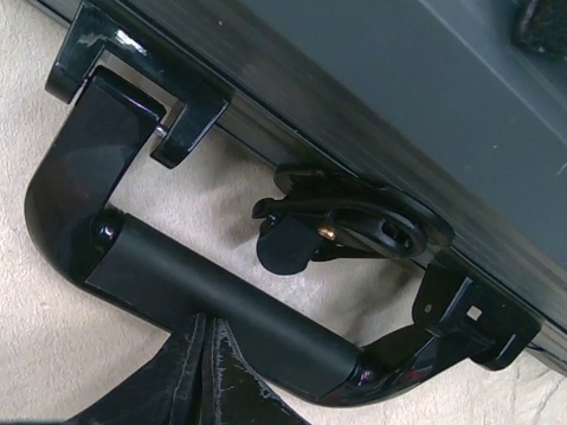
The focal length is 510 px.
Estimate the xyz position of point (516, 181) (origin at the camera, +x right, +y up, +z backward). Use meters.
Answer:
(0.037, 0.005, -0.087)

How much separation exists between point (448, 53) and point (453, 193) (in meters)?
0.029

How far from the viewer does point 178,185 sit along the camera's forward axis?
0.160 m

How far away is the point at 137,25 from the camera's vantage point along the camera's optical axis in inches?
3.85

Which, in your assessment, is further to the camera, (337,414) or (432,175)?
(337,414)

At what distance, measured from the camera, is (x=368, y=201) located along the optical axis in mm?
116

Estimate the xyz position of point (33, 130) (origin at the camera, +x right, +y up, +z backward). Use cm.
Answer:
(-7.1, 2.3, -14.1)

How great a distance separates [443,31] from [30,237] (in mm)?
112

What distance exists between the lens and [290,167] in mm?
137

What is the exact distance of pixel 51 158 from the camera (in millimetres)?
116

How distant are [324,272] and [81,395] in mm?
92

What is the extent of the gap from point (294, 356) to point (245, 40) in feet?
0.354

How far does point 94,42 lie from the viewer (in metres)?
0.103

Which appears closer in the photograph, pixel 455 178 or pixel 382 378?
pixel 455 178

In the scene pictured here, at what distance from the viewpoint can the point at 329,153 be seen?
0.111 m

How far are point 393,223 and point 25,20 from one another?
0.113 meters

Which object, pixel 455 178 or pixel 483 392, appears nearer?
pixel 455 178

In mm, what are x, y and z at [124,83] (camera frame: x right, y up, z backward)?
(-35, 29, -112)

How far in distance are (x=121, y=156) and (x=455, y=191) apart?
7.3cm

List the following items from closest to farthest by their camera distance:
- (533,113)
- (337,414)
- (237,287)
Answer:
1. (533,113)
2. (237,287)
3. (337,414)

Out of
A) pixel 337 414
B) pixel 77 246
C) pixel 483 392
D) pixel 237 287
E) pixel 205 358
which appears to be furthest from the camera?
pixel 483 392

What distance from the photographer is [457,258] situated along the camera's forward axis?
0.136m

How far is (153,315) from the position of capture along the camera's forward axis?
0.471ft
